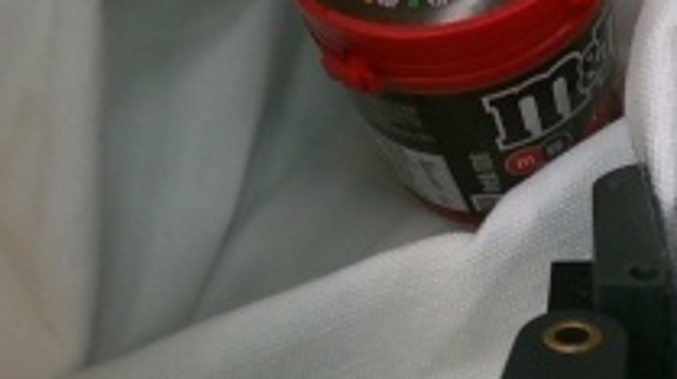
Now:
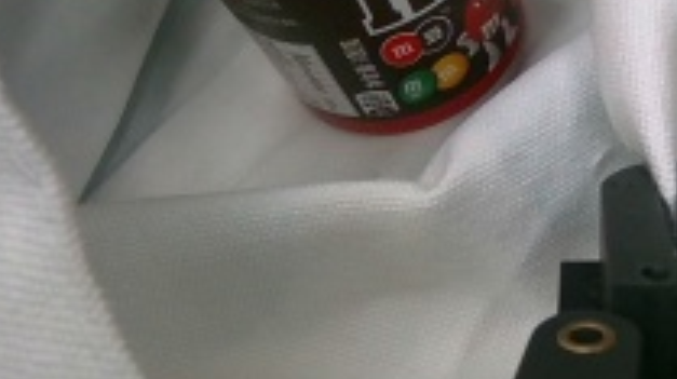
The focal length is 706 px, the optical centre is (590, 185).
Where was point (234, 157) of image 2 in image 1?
[343, 241]
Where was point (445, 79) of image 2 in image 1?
hidden
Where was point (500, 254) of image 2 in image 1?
hidden
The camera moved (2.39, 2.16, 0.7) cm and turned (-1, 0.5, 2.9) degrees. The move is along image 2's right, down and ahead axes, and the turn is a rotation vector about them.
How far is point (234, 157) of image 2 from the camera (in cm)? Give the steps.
Match in image 1: (343, 241)
Lens distortion: small
Without the rotation = (343, 241) rotated by (1, -0.5, -2.9) degrees = (339, 241)
Parallax in x = 339 − 234 = 105 px
Pixels from centre = 339 − 590 = -251 px
Depth = (focal length × move right − pixels from centre × move ahead) / parallax = (706 × 2.39 − (-251) × 0.7) / 105 = (1687.34 − (-175.7)) / 105 = 1863.04 / 105 = 17.7 cm
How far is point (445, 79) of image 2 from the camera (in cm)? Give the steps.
Match in image 1: hidden, so can't triangulate
Depth ≈ 16.4 cm
